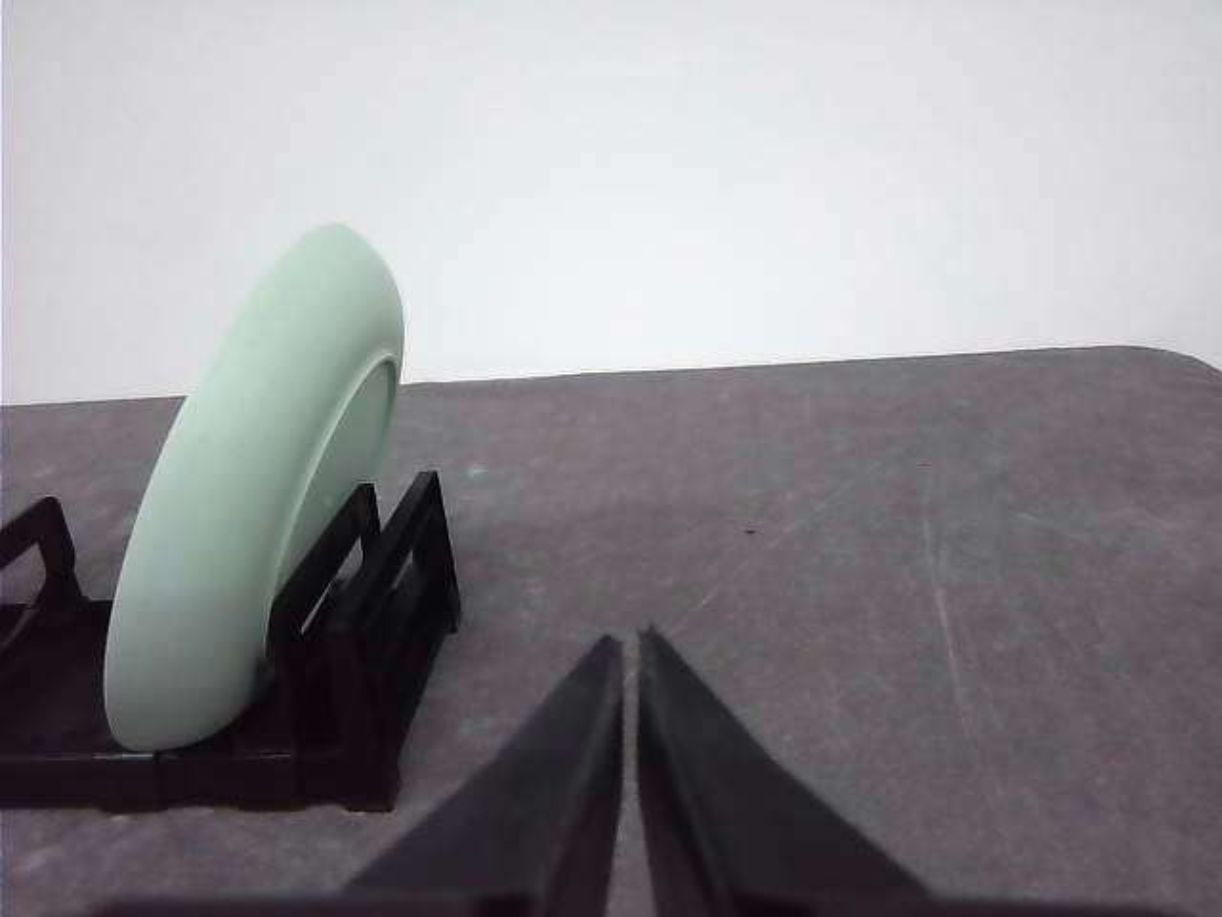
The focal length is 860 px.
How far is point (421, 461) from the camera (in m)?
0.59
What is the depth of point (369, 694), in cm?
29.3
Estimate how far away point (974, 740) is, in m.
0.32
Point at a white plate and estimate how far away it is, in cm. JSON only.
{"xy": [277, 434], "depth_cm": 25.0}
